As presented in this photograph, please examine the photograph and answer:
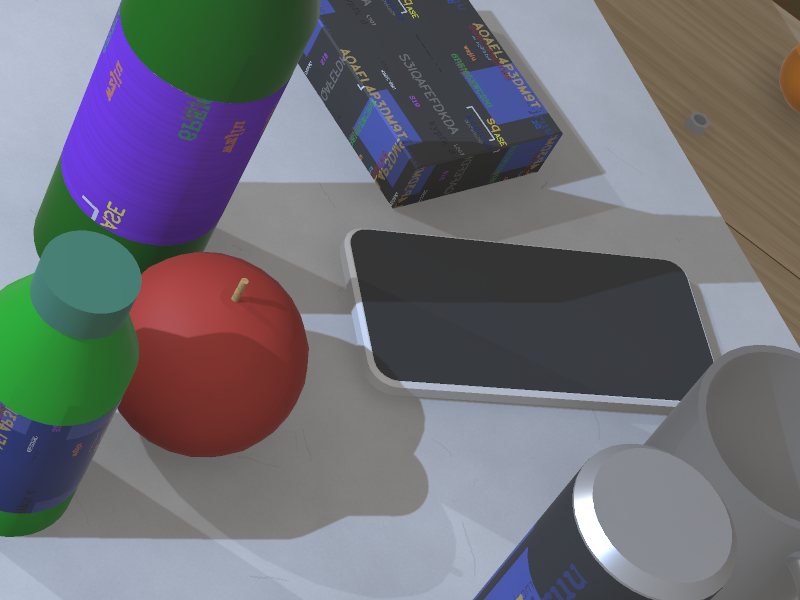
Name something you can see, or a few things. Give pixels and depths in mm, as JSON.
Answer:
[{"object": "box", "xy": [426, 96], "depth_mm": 831}, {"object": "phone", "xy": [522, 322], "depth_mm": 802}]

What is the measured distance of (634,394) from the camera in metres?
0.802

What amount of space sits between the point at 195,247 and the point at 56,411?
0.127 m

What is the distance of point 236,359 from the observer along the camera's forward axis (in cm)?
67.3

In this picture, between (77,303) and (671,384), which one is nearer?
(77,303)

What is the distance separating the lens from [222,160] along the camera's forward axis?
2.250ft

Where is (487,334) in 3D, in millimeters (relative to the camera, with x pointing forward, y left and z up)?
(792, -33, -13)

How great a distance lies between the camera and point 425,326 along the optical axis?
782mm

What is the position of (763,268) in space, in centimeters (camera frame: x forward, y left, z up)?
(225.3, -39.4, 3.4)

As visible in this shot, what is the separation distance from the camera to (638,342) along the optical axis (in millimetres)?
820

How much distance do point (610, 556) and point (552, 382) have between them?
208 millimetres

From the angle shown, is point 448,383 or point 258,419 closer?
point 258,419

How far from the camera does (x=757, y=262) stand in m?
2.256

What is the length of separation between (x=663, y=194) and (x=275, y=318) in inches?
10.30

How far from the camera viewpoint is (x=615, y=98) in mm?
916

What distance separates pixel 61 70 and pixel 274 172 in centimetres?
9.1

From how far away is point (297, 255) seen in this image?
2.593 ft

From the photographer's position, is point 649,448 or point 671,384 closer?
point 649,448
